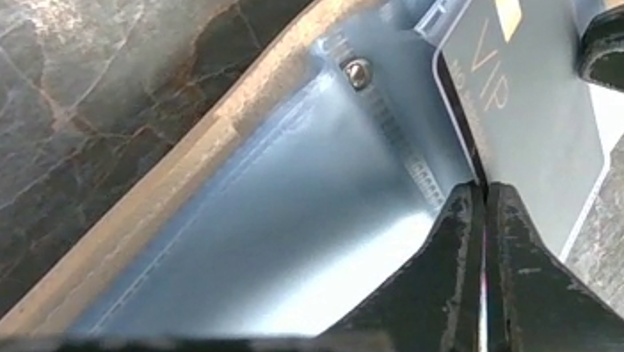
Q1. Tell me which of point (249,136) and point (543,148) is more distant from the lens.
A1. point (543,148)

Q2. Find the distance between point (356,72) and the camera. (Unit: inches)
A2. 5.5

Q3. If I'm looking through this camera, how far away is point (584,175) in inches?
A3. 7.4

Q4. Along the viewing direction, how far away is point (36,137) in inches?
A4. 4.6

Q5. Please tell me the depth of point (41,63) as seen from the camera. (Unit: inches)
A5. 4.5

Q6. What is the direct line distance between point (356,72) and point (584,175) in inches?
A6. 3.2

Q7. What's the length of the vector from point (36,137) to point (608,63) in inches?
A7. 4.4

